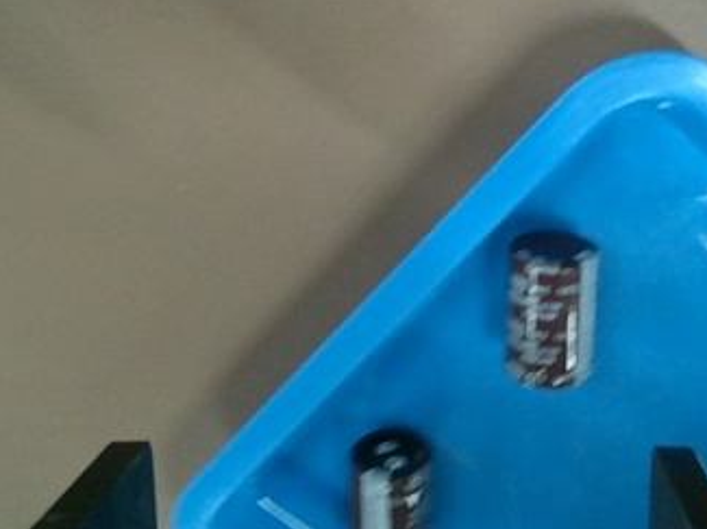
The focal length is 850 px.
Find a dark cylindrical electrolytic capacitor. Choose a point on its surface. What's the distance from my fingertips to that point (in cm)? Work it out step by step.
Where the fingertips would meet: pixel (402, 491), depth ≈ 16.4 cm
Dark cylindrical electrolytic capacitor: pixel (392, 456), depth ≈ 30.4 cm
Forward = object depth − fingertip depth = 30.4 − 16.4 = 14.0 cm
Right of the fingertips ≈ -1.2 cm
Down from the fingertips ≈ 4.0 cm
Distance = √(forward² + right² + down²) = √(14.0² + (-1.2)² + 4.0²) = 14.6 cm
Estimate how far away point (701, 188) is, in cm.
28.7
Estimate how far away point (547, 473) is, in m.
0.33
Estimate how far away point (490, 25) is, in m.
0.27
